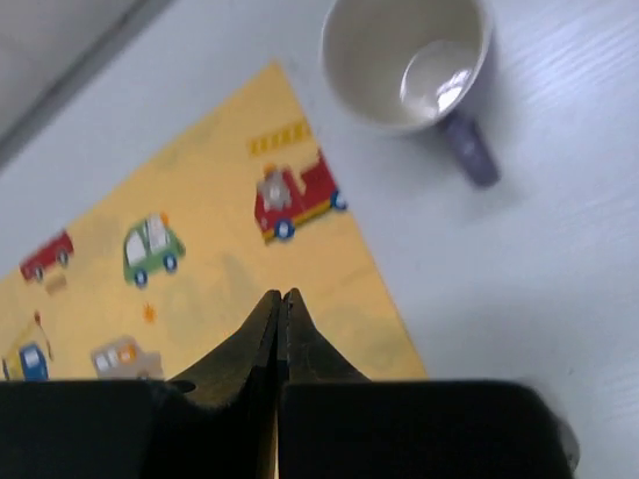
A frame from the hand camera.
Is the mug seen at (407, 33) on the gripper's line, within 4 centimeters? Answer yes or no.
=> No.
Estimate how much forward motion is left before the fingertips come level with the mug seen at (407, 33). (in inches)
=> About 8.2 inches.
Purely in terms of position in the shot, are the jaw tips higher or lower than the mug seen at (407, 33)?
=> Lower.
